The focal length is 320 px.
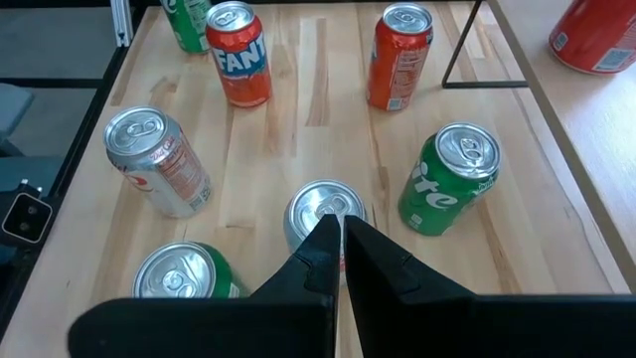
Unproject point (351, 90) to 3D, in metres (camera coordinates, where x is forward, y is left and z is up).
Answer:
(0.464, -0.051, 0.122)

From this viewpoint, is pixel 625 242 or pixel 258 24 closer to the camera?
pixel 625 242

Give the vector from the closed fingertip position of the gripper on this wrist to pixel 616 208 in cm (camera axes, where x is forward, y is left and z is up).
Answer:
(9.9, -18.6, -0.3)

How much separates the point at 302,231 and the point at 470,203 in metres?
0.150

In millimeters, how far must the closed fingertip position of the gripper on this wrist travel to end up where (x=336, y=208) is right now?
130

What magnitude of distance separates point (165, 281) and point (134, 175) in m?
0.116

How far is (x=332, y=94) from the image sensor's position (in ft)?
1.508

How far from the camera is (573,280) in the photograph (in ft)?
1.061

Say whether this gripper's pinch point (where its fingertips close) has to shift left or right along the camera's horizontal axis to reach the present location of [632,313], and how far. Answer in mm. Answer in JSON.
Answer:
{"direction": "right", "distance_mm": 25}

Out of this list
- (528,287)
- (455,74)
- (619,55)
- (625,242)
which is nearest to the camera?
(625,242)

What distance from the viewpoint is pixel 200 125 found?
0.434m

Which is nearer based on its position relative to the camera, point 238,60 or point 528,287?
point 528,287

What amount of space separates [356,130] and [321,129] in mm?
46

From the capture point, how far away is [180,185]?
31.5 cm

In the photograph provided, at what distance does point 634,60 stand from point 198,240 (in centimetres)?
43.1

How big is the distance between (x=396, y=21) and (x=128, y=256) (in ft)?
1.259

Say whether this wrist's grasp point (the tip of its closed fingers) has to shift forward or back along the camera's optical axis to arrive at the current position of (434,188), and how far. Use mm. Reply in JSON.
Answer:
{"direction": "forward", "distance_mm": 163}

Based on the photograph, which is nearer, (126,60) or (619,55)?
(619,55)

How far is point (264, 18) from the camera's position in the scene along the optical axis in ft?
1.819

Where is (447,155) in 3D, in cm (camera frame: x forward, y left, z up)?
(25.7, -10.5, 1.6)

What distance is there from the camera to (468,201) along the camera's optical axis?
26.9 cm

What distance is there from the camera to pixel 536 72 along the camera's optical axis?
0.274 metres

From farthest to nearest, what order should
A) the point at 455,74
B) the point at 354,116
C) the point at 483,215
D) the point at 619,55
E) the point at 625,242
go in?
the point at 455,74 → the point at 354,116 → the point at 483,215 → the point at 619,55 → the point at 625,242

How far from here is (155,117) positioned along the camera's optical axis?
0.939 feet

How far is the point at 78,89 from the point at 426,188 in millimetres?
2006

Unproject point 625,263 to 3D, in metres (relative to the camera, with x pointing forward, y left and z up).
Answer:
(0.194, -0.188, -0.053)

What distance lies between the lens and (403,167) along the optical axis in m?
0.396
